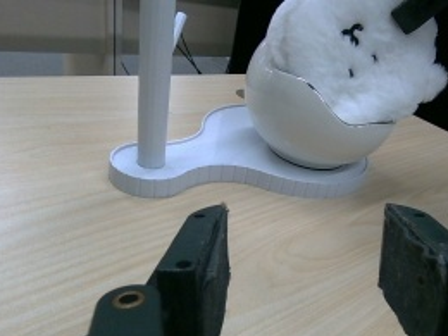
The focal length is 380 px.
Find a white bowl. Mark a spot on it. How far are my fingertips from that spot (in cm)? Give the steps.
Where the fingertips would meet: pixel (307, 231), depth ≈ 11.4 cm
White bowl: pixel (298, 121), depth ≈ 28.2 cm
Forward = object depth − fingertip depth = 28.2 − 11.4 = 16.8 cm
Right of the fingertips ≈ 0.8 cm
Down from the fingertips ≈ -7.2 cm
Straight-line distance = √(forward² + right² + down²) = √(16.8² + 0.8² + (-7.2)²) = 18.3 cm
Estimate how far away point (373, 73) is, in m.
0.30
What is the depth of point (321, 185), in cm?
31.1
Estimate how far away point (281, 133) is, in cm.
29.7
